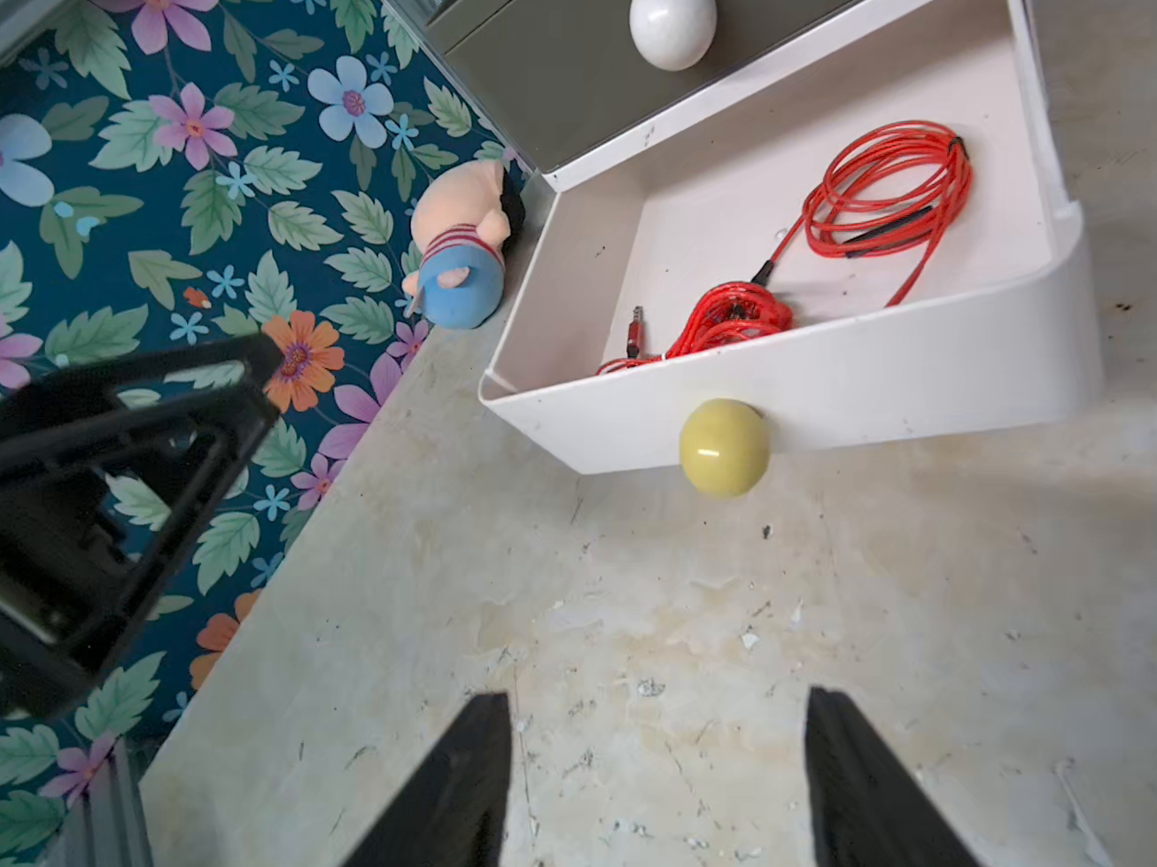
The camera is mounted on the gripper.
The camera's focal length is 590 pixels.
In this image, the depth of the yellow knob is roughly 6.9 inches.
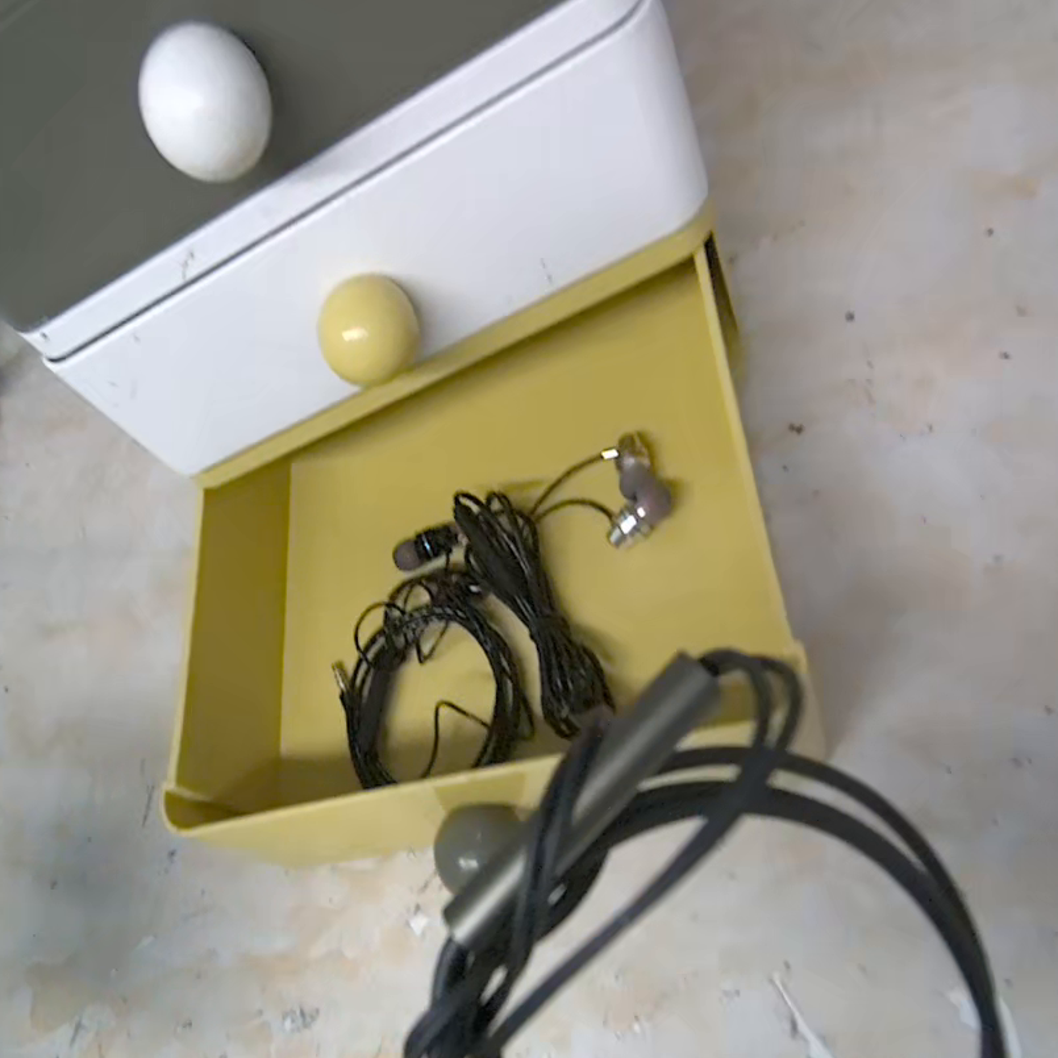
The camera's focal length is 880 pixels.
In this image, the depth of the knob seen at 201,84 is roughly 7.4 inches.
